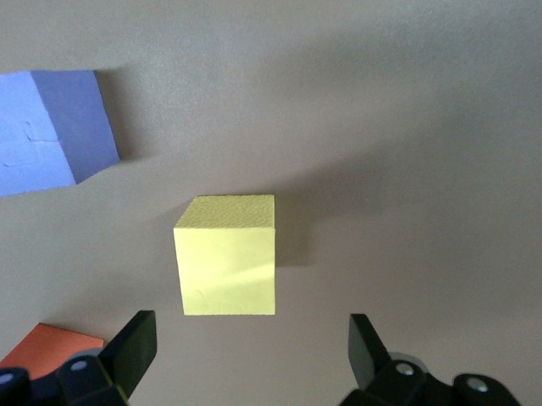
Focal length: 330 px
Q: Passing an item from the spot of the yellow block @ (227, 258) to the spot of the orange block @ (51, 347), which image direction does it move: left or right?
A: left
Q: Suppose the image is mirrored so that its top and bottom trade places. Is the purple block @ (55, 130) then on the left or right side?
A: left
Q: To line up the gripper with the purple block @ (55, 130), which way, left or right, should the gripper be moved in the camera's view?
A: left
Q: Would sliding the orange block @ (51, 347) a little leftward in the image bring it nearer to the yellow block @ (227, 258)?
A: no
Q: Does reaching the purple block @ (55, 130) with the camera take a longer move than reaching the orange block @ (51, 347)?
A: no
